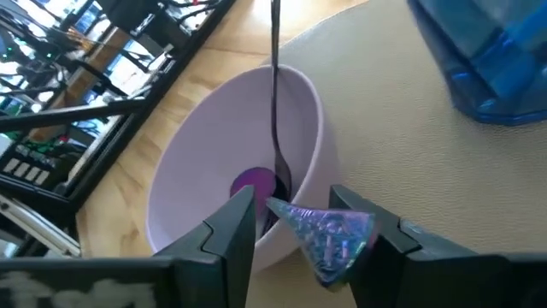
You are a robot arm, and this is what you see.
### Is the iridescent spoon at (335, 232) within a radius of 70 mm around the gripper fingertips? (yes/no)
Yes

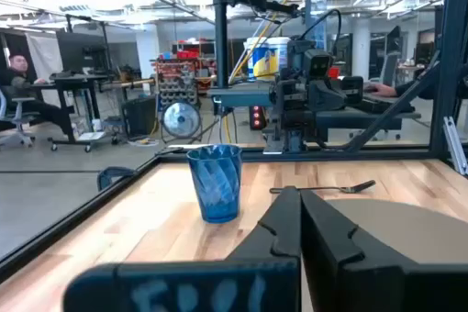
### Is the blue cup at (220, 198) within a radius of 120 mm around the gripper fingertips? (yes/no)
No

